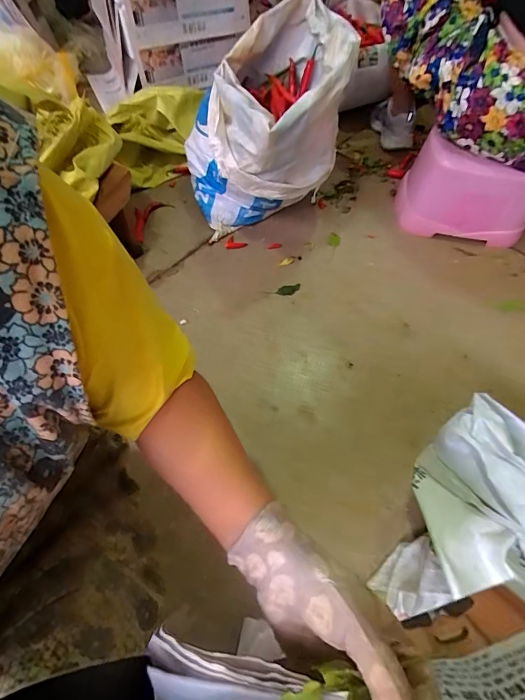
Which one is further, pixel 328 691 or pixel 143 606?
pixel 143 606

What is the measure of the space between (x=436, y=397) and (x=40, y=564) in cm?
76.5

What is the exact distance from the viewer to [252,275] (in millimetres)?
954

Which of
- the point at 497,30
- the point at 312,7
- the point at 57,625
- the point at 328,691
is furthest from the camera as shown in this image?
the point at 312,7

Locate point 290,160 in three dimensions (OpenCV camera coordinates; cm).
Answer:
(5.7, -39.6, 79.8)

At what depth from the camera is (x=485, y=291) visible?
96.1cm

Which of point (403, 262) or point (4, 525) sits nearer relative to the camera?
point (4, 525)

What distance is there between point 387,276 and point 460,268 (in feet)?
0.64

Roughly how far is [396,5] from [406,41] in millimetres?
84

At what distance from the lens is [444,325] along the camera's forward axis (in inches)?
36.16

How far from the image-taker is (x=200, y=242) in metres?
0.99

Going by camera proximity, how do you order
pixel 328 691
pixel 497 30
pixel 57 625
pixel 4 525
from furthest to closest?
pixel 497 30 → pixel 57 625 → pixel 328 691 → pixel 4 525

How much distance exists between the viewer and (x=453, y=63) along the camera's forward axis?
2.647 ft

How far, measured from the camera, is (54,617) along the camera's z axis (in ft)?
1.01

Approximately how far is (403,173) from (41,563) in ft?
3.98

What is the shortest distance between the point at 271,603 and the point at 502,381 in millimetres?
795

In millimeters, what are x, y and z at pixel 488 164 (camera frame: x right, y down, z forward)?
(512, -422, 877)

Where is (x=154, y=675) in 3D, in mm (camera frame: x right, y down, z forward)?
(-72, 216, 265)

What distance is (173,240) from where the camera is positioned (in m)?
0.98

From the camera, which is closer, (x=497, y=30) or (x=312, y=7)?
(x=497, y=30)

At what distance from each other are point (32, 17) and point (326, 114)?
41.53 inches

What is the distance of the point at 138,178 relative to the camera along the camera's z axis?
40.78 inches

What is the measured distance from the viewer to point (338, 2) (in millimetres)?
1137
